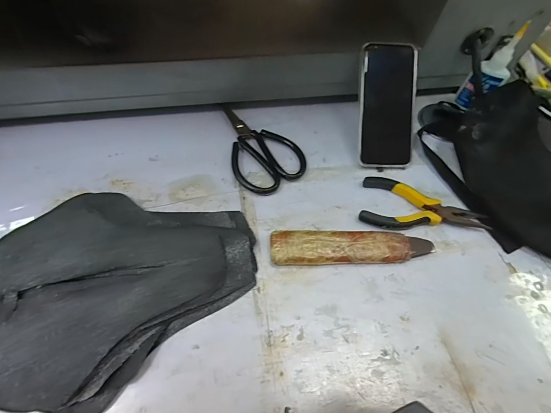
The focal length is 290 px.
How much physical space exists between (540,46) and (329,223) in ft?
1.71

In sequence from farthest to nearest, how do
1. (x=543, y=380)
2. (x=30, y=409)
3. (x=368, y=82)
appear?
(x=368, y=82), (x=543, y=380), (x=30, y=409)

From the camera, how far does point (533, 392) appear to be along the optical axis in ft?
0.92

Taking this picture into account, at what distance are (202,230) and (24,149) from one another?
0.29 metres

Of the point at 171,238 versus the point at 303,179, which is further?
the point at 303,179

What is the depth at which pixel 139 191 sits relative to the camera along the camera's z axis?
37.7cm

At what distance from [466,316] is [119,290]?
1.195ft

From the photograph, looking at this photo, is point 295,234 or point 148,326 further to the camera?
point 295,234

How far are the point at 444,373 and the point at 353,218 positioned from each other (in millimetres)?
182

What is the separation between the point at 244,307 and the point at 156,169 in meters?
0.22

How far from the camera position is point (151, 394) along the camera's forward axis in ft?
0.87

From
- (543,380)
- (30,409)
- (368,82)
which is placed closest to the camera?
(30,409)

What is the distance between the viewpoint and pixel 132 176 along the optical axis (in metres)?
0.39

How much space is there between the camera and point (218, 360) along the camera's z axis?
0.930 feet

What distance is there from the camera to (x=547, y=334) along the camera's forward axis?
1.013ft

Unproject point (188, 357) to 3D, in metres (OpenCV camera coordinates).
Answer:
(-0.085, 0.147, 0.283)

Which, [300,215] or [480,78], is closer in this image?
[300,215]

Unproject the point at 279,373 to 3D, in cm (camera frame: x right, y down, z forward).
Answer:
(0.4, 16.0, 28.0)

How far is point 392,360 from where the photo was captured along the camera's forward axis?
0.29 m

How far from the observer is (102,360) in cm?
26.6

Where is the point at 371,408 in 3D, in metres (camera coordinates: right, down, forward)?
(0.088, 0.186, 0.268)

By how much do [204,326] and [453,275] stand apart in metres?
0.28

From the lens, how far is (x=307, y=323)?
30.5cm
